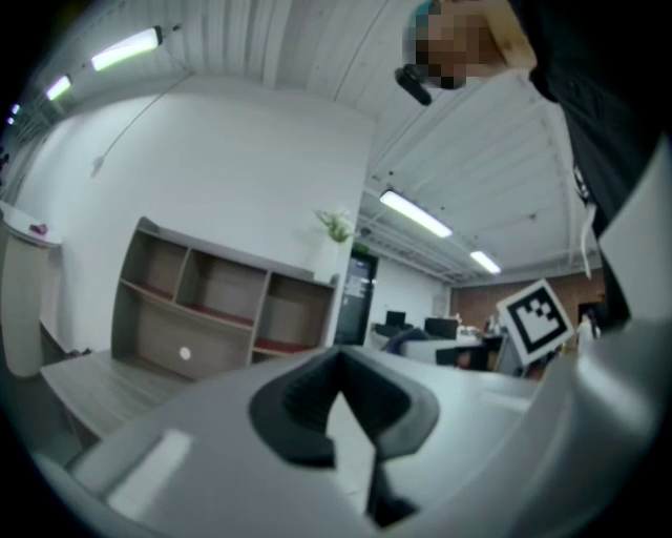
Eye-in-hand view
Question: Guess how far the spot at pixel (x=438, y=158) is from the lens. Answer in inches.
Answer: 52.8 inches

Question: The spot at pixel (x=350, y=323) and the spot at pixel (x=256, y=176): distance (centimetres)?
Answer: 343.2 centimetres

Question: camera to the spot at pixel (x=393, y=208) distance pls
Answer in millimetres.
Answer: 2396 millimetres

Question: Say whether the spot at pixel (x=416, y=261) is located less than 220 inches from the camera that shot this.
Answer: yes

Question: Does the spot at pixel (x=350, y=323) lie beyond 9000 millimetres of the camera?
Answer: no

